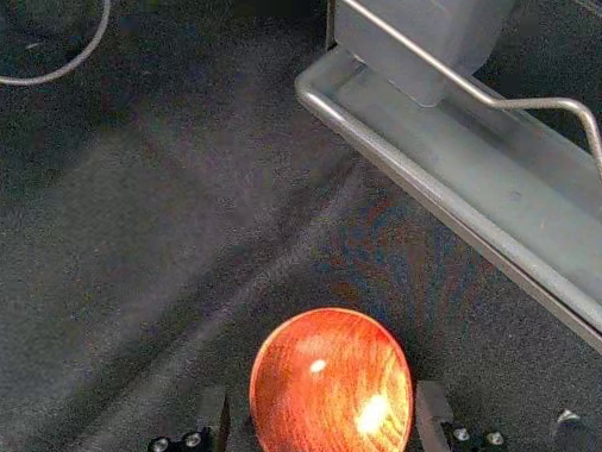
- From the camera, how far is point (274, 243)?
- Approximately 22.5 cm
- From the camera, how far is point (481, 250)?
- Approximately 21.8 cm
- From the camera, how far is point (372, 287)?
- Approximately 21.7 cm
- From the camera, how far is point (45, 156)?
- Approximately 24.3 cm
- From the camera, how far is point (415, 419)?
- Approximately 19.3 cm
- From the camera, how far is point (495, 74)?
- Approximately 26.4 cm
